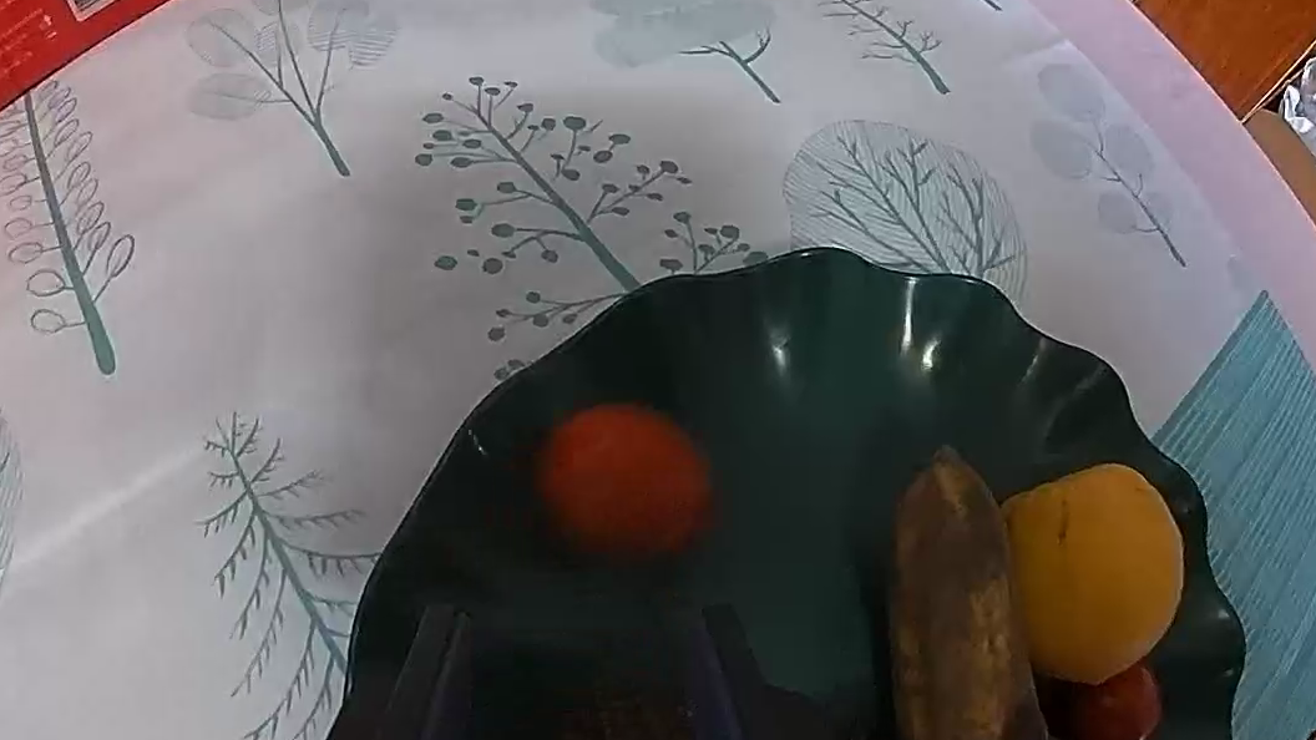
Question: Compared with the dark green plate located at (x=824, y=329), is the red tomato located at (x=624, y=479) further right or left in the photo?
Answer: left

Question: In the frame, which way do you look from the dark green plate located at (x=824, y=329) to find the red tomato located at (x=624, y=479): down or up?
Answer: down

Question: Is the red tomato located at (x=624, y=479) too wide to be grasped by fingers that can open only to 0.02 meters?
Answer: yes

